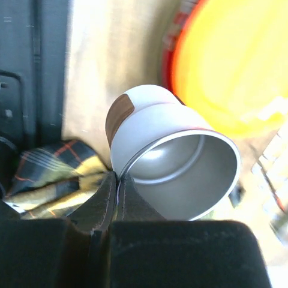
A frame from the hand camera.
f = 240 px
### which one closer to camera, pixel [72, 192] or the steel cup near [176, 156]? Answer in a sentence.
Between pixel [72, 192] and the steel cup near [176, 156], the one closer to the camera is the steel cup near [176, 156].

### Quick check: how far is pixel [152, 66] from the orange-red dish near [248, 60], in centimetres? Answer in a sentence.
The estimated distance from the orange-red dish near [248, 60] to pixel [152, 66] is 8.7 cm.

### Range to pixel [50, 214], in centimetres? Answer in a sentence.
As far as I can tell, pixel [50, 214] is 28.6 cm from the camera.

### Tell me the distance between the camera and the orange-red dish near [248, 60]. [centimetres] Answer in a sentence.
The distance between the lens and the orange-red dish near [248, 60] is 20.6 cm.

### So how far is the steel cup near [176, 156] from pixel [50, 214], in centimetres? Answer in a sentence.
A string stretched from the steel cup near [176, 156] to pixel [50, 214] would measure 19.2 cm.

